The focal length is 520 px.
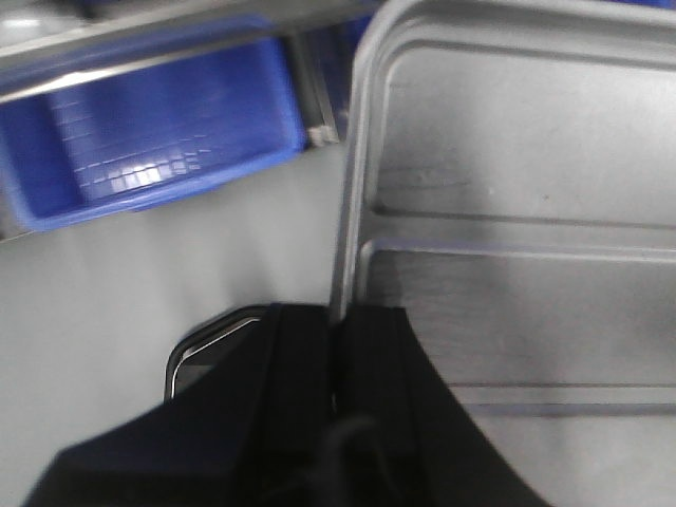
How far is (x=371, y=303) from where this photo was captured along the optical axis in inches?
5.52

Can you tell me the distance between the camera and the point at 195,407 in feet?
0.255

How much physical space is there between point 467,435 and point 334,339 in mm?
39

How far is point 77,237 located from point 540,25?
1.031m

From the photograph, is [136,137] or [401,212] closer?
[401,212]

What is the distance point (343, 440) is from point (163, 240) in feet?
3.209

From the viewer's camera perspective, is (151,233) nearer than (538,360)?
No

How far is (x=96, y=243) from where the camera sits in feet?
3.259

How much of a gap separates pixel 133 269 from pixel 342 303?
3.092 ft

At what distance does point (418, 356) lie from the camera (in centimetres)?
10.0

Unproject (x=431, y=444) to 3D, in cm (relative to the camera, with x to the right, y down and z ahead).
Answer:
(1.5, 3.0, 7.5)

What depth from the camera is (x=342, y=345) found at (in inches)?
4.20

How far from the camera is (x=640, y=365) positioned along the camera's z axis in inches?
6.16

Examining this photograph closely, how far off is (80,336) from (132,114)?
16.82 inches

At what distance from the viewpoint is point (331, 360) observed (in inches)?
4.05

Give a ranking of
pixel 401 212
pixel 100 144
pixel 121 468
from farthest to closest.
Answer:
pixel 100 144 > pixel 401 212 > pixel 121 468

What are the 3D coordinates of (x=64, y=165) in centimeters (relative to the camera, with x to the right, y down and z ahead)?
(-40.0, -10.0, 80.7)

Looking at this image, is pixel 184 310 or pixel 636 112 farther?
pixel 184 310

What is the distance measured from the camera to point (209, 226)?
1007 mm

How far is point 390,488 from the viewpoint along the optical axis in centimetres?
7.1

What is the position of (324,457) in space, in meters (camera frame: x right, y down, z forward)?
(0.000, 0.034, 0.078)

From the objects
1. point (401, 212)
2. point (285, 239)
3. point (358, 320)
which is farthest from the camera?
point (285, 239)

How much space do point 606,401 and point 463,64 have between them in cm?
10.7
